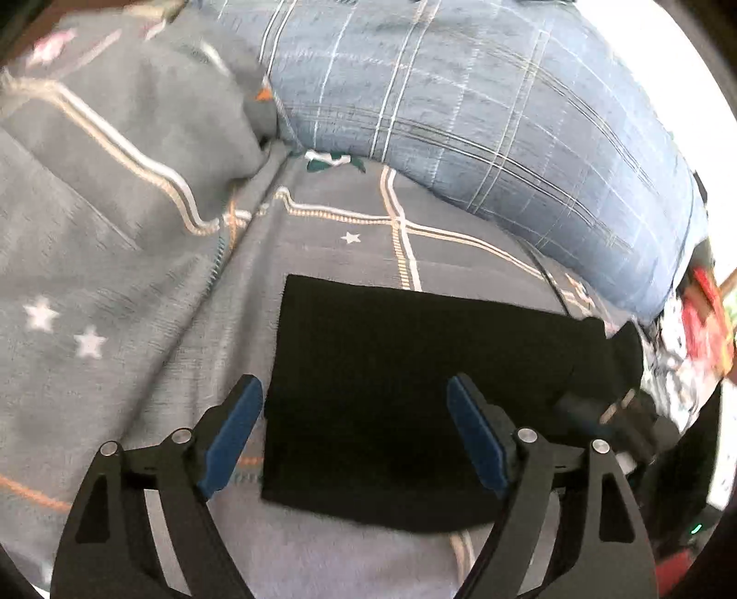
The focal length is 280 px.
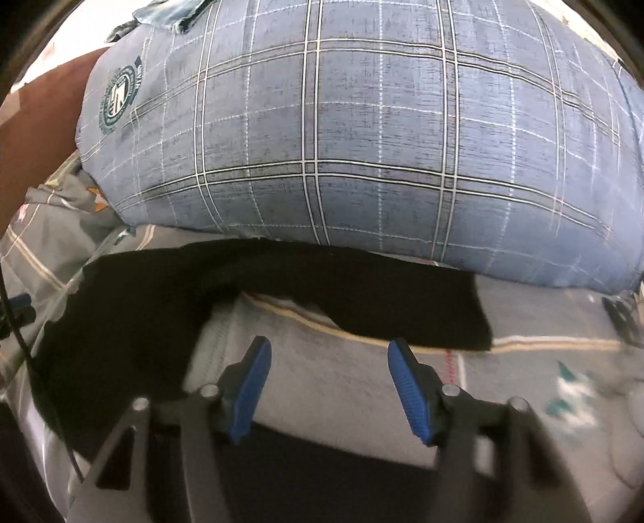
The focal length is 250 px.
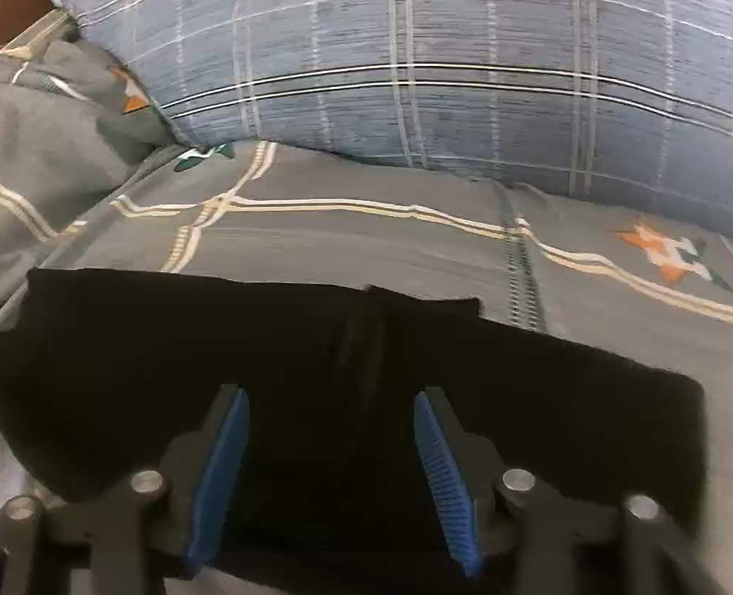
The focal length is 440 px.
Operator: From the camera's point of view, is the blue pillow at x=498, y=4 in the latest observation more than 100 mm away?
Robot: Yes.
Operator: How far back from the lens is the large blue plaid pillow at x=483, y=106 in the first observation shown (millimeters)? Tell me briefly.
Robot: 264 mm, roughly.
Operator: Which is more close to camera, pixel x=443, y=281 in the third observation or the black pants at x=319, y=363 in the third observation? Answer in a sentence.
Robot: That would be the black pants at x=319, y=363 in the third observation.
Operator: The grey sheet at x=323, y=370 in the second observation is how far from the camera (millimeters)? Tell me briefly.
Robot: Close to 182 mm.
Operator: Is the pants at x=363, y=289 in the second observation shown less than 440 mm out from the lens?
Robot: Yes.
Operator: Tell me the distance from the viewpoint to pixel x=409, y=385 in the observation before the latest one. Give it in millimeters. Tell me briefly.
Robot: Roughly 83 mm.
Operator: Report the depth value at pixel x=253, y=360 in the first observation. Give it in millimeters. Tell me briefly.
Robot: Around 147 mm.
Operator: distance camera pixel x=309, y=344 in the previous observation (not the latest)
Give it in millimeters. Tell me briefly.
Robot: About 200 mm from the camera.
